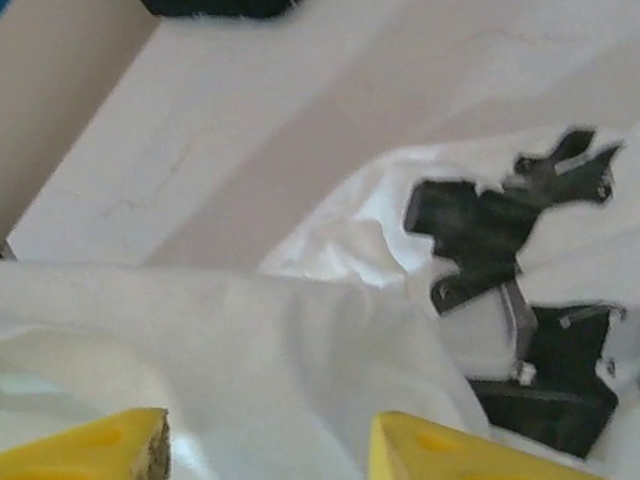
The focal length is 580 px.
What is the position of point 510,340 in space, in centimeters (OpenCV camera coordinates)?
(7.7, 4.1, 24.6)

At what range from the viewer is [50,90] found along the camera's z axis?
0.685m

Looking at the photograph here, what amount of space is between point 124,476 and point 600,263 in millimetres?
232

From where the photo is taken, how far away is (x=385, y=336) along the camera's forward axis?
0.191 metres

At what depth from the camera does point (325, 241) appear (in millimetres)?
372

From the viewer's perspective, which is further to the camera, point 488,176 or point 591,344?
point 488,176

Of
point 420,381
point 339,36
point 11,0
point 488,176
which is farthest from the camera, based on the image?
point 11,0

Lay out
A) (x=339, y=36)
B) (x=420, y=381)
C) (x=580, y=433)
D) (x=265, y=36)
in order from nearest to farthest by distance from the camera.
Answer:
(x=420, y=381)
(x=580, y=433)
(x=339, y=36)
(x=265, y=36)

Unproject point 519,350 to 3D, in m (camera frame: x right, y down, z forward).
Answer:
(0.079, 0.044, 0.240)

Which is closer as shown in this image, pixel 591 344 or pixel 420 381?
pixel 420 381

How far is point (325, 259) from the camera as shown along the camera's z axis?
358mm

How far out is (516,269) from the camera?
28.9cm

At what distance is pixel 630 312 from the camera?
0.753 feet

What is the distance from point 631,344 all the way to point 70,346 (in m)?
0.199

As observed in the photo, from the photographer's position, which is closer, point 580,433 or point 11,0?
point 580,433

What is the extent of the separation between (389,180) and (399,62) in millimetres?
142

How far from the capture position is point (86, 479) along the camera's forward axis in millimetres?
67

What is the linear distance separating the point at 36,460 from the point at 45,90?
714mm

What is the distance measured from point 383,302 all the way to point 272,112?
337 millimetres

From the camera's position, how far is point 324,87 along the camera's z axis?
1.575 ft

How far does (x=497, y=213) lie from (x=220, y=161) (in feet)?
0.919

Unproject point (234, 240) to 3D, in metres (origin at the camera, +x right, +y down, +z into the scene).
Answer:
(-0.069, 0.000, 0.463)

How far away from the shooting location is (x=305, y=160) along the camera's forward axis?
1.504 ft
